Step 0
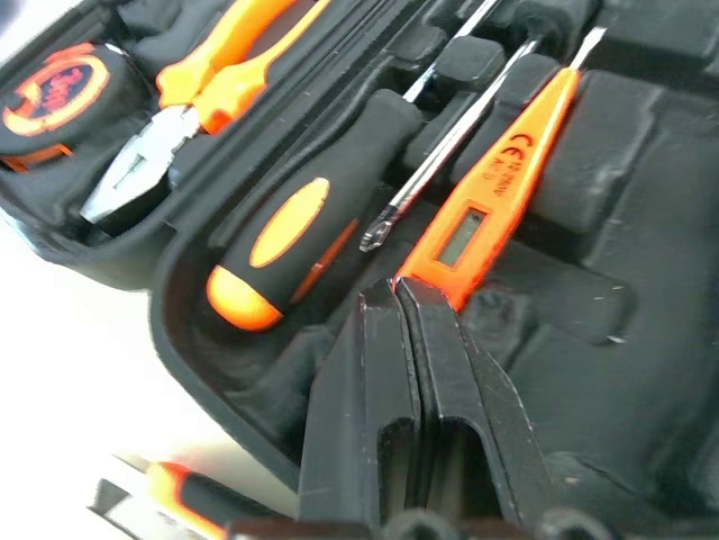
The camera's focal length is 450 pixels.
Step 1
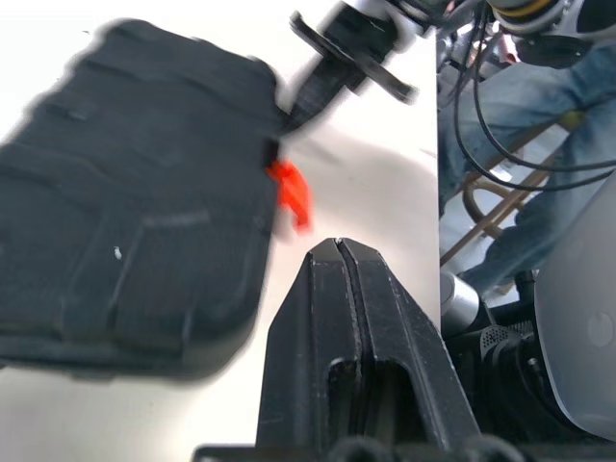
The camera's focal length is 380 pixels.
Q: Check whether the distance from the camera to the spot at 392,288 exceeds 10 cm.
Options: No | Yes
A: No
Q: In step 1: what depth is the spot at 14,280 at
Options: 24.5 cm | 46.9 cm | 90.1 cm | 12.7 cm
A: 12.7 cm
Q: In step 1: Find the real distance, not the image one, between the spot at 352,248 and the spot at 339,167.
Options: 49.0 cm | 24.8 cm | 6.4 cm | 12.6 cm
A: 24.8 cm
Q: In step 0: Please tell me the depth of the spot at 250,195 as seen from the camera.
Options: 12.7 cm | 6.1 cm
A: 12.7 cm
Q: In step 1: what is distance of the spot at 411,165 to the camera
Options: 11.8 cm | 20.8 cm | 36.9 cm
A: 36.9 cm
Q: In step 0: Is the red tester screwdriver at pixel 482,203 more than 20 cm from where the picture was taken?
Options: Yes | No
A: No
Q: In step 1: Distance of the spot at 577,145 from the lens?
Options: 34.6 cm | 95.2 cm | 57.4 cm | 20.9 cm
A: 95.2 cm
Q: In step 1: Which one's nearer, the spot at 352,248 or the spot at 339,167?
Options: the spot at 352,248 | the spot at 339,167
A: the spot at 352,248
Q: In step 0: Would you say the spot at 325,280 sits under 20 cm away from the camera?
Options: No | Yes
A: Yes
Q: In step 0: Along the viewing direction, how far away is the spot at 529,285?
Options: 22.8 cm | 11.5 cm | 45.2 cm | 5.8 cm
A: 11.5 cm
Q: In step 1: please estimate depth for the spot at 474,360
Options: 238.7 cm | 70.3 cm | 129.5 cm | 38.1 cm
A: 38.1 cm
